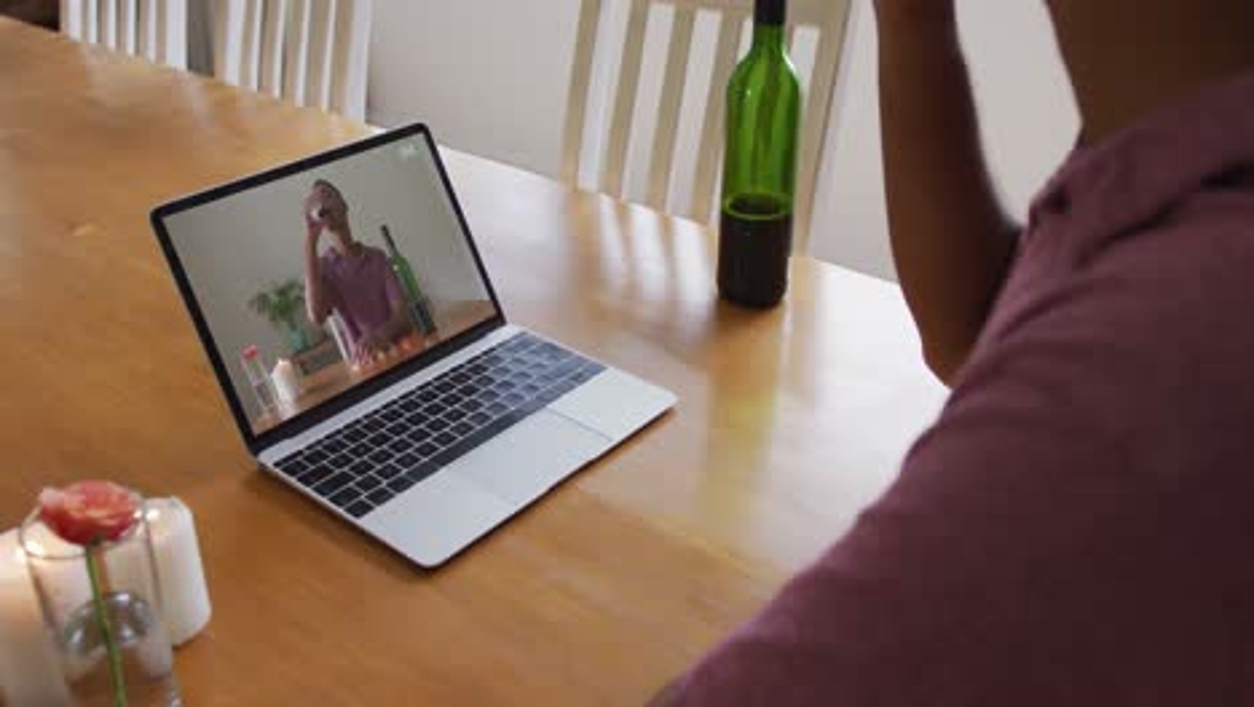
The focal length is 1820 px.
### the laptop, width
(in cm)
Maybe 23 centimetres.

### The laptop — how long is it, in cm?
Best guess, 35 centimetres.

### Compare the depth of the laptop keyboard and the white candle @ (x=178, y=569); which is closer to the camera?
It's the white candle.

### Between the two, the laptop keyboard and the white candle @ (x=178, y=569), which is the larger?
The laptop keyboard is physically larger.

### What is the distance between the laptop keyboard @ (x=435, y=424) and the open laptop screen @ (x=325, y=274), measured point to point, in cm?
14 centimetres or so.

